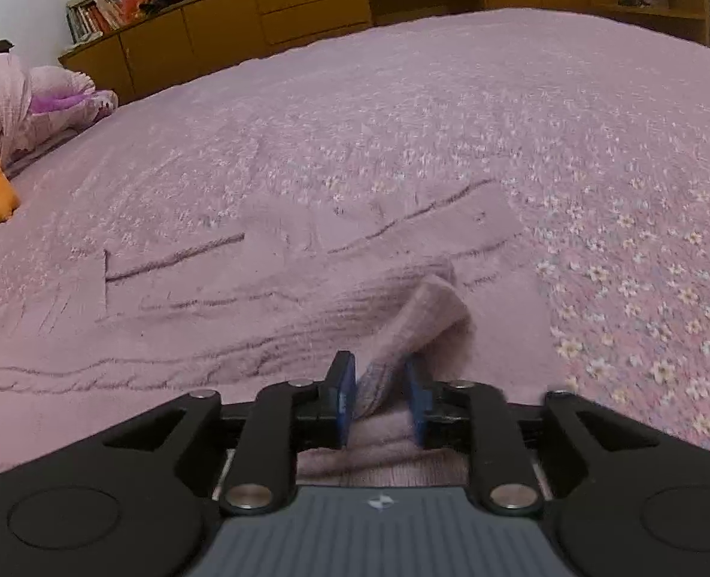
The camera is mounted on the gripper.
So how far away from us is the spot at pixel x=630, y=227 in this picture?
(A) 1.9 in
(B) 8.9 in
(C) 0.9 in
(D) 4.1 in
B
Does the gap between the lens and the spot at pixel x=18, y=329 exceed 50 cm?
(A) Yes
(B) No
B
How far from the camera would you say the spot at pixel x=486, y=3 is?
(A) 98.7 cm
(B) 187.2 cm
B
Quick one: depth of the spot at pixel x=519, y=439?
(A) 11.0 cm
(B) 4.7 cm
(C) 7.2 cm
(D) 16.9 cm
C
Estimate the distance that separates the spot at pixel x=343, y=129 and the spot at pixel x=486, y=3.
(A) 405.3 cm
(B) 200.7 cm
B
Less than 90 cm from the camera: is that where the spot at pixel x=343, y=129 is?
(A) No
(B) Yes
B
